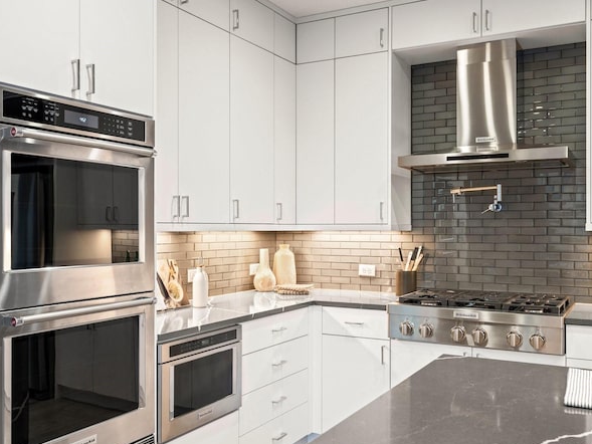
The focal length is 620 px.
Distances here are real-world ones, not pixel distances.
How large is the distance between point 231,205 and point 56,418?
1800 millimetres

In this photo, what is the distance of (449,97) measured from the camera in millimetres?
4306

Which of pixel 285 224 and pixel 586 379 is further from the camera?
pixel 285 224

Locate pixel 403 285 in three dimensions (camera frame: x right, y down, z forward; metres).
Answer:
(0.73, 0.43, 4.20)

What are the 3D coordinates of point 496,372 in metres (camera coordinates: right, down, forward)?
(0.67, 0.50, 2.08)

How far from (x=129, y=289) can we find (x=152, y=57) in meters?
0.97

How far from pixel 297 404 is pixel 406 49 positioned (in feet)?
7.88

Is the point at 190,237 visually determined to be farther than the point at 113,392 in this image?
Yes

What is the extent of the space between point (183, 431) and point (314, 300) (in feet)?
4.62

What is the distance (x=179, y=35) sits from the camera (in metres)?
3.28

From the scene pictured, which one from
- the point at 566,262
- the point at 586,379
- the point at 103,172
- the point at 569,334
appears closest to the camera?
the point at 586,379

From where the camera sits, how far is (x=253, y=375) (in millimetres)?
3421

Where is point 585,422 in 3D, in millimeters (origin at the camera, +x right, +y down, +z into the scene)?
(727, 504, 1563)

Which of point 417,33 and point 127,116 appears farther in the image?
point 417,33

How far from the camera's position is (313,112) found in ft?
14.4

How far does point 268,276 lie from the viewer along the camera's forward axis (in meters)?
4.37

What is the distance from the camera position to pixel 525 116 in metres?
4.04

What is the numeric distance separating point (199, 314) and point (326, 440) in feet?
6.49

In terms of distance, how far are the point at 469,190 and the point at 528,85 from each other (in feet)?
2.53

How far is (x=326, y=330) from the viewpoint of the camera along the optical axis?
4011 millimetres

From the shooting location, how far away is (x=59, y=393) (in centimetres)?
216

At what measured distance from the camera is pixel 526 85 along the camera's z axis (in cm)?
404

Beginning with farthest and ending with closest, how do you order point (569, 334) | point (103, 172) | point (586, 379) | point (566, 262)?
point (566, 262) → point (569, 334) → point (103, 172) → point (586, 379)
